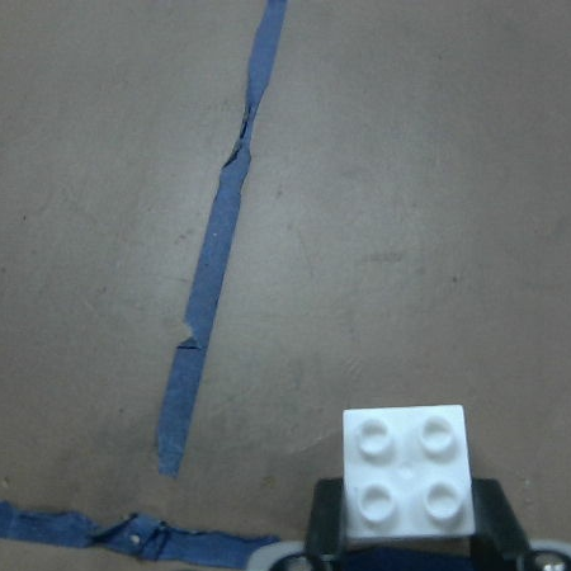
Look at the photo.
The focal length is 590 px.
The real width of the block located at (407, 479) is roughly 3.1 centimetres.
